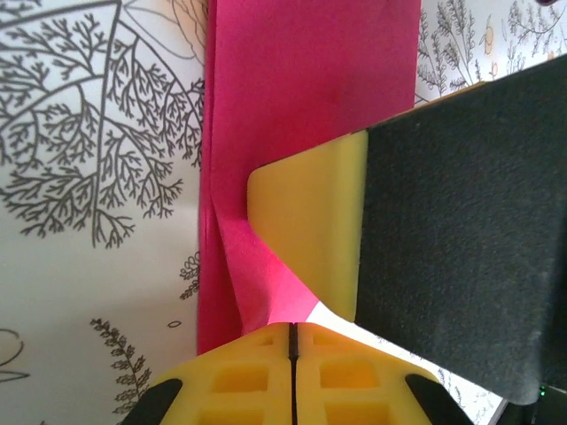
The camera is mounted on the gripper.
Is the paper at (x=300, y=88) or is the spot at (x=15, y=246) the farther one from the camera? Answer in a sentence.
Between the paper at (x=300, y=88) and the spot at (x=15, y=246), the greater distance from the camera belongs to the paper at (x=300, y=88).
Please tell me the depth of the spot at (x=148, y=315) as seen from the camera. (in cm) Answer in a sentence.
From the viewpoint of this photo, the spot at (x=148, y=315) is 7.9 cm away.
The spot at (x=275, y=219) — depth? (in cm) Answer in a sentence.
The spot at (x=275, y=219) has a depth from the camera of 7.8 cm.
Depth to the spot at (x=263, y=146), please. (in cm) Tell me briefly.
The spot at (x=263, y=146) sits 9.3 cm from the camera.
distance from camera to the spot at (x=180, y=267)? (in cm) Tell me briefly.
The spot at (x=180, y=267) sits 8.3 cm from the camera.
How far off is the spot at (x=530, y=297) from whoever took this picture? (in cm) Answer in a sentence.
Seen from the camera, the spot at (x=530, y=297) lies at a depth of 4.5 cm.
